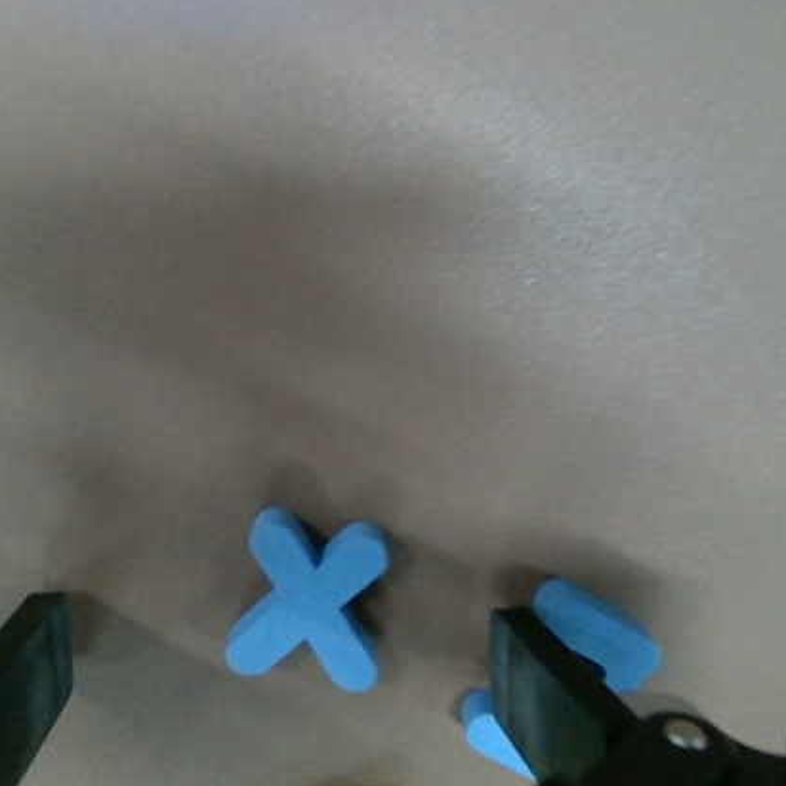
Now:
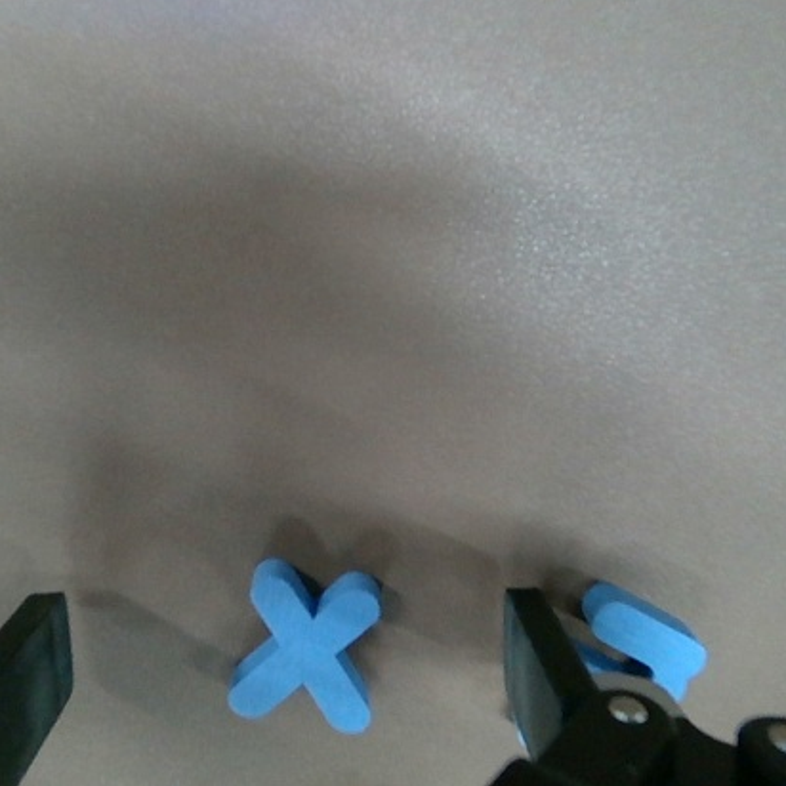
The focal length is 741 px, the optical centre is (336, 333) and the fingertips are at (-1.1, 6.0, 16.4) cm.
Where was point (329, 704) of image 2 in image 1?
[332, 661]
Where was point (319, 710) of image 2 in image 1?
[322, 667]
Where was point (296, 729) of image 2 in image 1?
[298, 688]
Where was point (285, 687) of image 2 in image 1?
[286, 642]
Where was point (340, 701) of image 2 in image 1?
[344, 657]
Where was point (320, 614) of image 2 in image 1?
[323, 565]
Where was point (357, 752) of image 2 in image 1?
[362, 713]
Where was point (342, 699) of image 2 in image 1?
[346, 655]
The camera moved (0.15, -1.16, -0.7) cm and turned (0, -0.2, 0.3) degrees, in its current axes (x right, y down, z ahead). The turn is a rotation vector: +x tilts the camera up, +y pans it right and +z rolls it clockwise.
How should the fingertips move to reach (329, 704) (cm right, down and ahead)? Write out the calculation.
In image 1: (332, 661)
Lens distortion: small
With the camera's turn undone = (332, 661) rotated by (0, 0.2, -0.3) degrees = (336, 661)
Shift in y = 661 - 704 = -43 px
Pixels from centre = 661 - 333 = 328 px
Depth = (focal length * move down - pixels from centre * move ahead) / shift = (741 * (-1.16) - 328 * (-0.7)) / (-43) = (-859.56 - (-229.6)) / (-43) = -629.96 / (-43) = 14.7 cm
Right of the camera = (x - centre x) * depth / focal length = (329 - 336) * 14.7 / 741 = -0.1 cm
Down from the camera = (y - centre y) * depth / focal length = (704 - 333) * 14.7 / 741 = 7.4 cm
Offset = (right, down, depth) - fingertips = (-0.1, 7.4, 14.7) - (-1.1, 6.0, 16.4) = (1.0, 1.4, -1.7) cm
Is that point where the fingertips would close? maybe
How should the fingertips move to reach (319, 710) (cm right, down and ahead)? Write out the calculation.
In image 1: (322, 667)
Lens distortion: small
With the camera's turn undone = (322, 667) rotated by (0, 0.2, -0.3) degrees = (326, 667)
Shift in y = 667 - 710 = -43 px
Pixels from centre = 667 - 333 = 334 px
Depth = (focal length * move down - pixels from centre * move ahead) / shift = (741 * (-1.16) - 334 * (-0.7)) / (-43) = (-859.56 - (-233.8)) / (-43) = -625.76 / (-43) = 14.6 cm
Right of the camera = (x - centre x) * depth / focal length = (319 - 336) * 14.6 / 741 = -0.3 cm
Down from the camera = (y - centre y) * depth / focal length = (710 - 333) * 14.6 / 741 = 7.4 cm
Offset = (right, down, depth) - fingertips = (-0.3, 7.4, 14.6) - (-1.1, 6.0, 16.4) = (0.8, 1.4, -1.8) cm
Is that point where the fingertips would close? maybe
